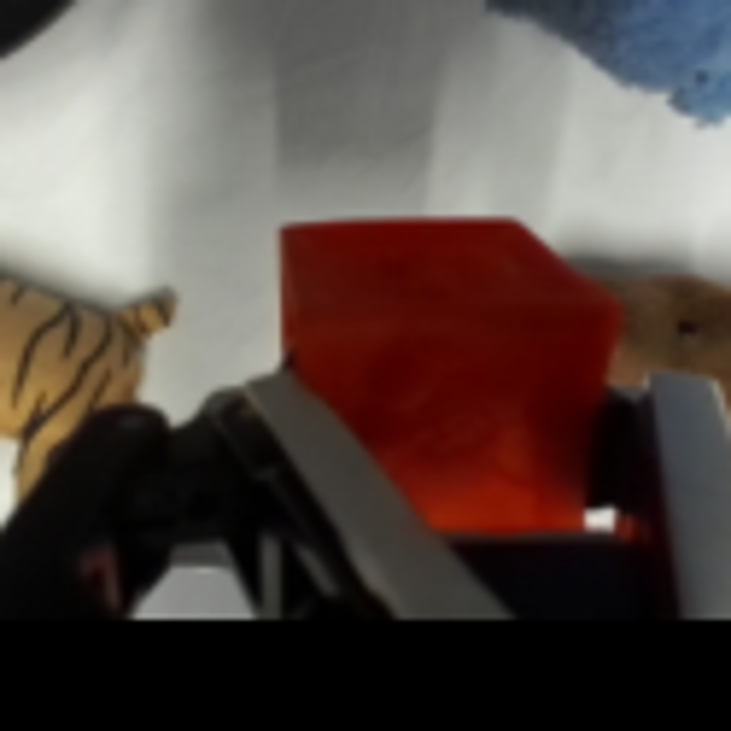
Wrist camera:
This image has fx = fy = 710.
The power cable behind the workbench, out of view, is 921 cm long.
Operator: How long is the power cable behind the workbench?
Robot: The power cable is 921 cm long.
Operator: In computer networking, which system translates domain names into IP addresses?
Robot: The Domain Name System (DNS)
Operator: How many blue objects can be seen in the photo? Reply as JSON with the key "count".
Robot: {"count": 1}
Operator: I'm wondering how far the surface at 394,336 is from the red cube at 441,365.
Robot: 1.0 cm.
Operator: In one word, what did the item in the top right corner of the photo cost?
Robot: Unknown
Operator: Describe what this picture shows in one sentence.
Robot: A red cube sits between the jaws of a gripper above a white surface, with a tiger-striped item on the left, a brown object on the right and something blue and fuzzy at the top right.
Operator: What's the depth of the red cube at 441,365 in this frame?
Robot: 12.4 cm.
